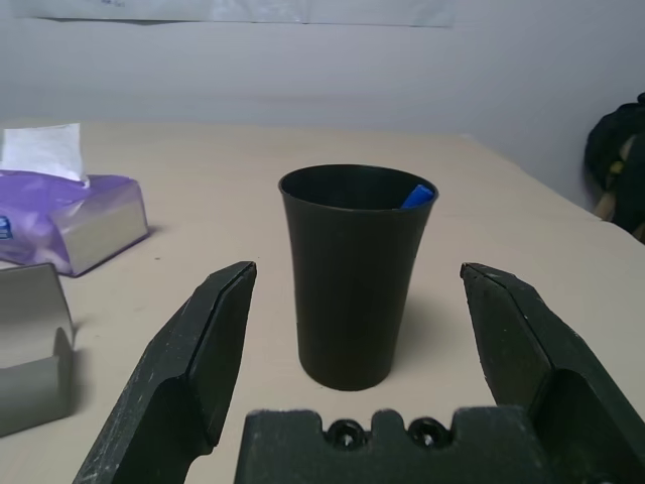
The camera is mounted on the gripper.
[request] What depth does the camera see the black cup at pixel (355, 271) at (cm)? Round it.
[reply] 19
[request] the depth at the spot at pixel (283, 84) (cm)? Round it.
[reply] 137
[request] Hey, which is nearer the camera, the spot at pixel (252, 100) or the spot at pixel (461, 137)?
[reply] spot at pixel (461, 137)
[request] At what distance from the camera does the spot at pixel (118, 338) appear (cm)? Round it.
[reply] 27
